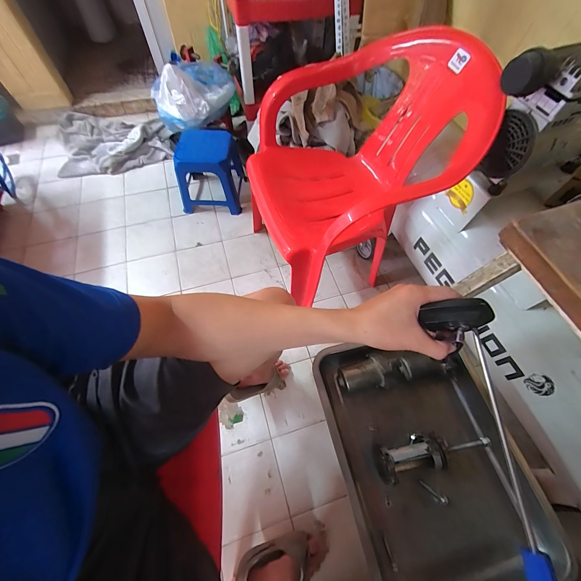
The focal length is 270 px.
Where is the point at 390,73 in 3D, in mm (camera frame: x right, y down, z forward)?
(408, -888, 1108)

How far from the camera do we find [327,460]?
31.37 inches

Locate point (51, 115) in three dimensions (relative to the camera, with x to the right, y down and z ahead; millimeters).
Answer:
(-1181, -866, 1336)

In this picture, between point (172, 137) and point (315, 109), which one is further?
point (172, 137)

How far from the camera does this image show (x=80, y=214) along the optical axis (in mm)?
1172

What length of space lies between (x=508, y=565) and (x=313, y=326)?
473 millimetres

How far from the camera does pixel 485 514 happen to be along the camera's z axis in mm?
424

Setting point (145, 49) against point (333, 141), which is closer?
point (333, 141)

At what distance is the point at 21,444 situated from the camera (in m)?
0.202

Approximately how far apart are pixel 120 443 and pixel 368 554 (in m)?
0.441

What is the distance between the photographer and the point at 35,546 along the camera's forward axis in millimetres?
221

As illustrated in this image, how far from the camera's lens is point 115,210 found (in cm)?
119.4

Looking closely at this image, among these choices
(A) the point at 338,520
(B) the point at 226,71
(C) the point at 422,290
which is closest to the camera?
(C) the point at 422,290

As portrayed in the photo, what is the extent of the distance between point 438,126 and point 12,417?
852 millimetres

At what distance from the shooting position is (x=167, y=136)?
4.339ft

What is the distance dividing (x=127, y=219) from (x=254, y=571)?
50.08 inches

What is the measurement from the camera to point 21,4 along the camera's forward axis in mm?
1334

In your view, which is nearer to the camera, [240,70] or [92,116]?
[240,70]

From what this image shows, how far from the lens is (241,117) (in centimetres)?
147.4

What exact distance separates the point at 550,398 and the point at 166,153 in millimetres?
1615

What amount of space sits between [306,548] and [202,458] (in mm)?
449

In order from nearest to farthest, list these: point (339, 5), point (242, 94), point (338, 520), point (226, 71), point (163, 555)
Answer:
point (163, 555)
point (338, 520)
point (339, 5)
point (226, 71)
point (242, 94)

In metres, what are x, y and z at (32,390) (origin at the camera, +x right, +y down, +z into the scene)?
(-0.188, 0.073, 0.197)
